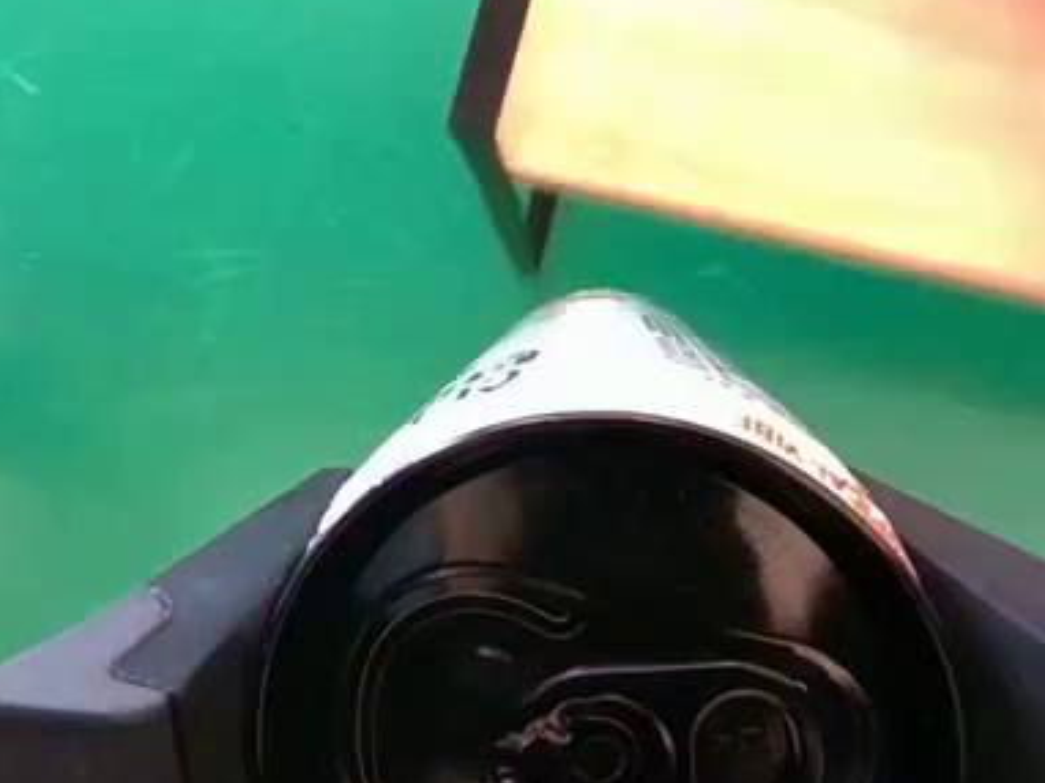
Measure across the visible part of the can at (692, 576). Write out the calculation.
Physical span ≈ 5.0 cm
Edges: (290, 578), (914, 575)
Span in pixels = sqrt((914 - 290)^2 + (578 - 575)^2) = 624 px
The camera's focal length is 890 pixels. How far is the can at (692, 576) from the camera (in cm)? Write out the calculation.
Depth = focal length * physical span / span in pixels = 890 * 5.0 / 624 = 7.1 cm
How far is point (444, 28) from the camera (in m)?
0.384
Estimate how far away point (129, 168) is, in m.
0.398
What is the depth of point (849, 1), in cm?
21.8
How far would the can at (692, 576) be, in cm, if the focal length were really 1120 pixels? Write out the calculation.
Depth = focal length * physical span / span in pixels = 1120 * 5.0 / 624 = 9.0 cm
